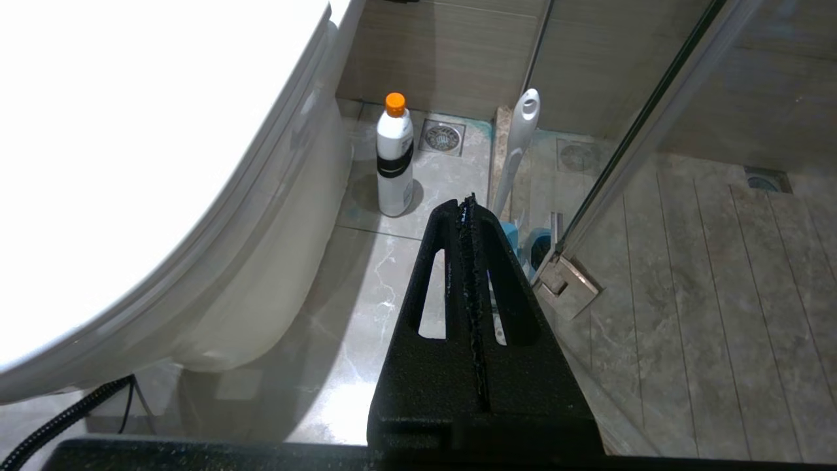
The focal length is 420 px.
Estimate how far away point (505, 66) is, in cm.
86.2
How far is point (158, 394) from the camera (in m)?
0.66
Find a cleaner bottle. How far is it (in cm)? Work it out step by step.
Pixel: (394, 157)
Edges: (376, 154), (412, 154)
Size in the image = 412 - 376 = 36 px
Real size ≈ 6.4 cm
Depth = focal length × real size / size in the image = 420 × 6.4 / 36 = 74.7 cm
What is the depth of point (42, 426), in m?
0.62
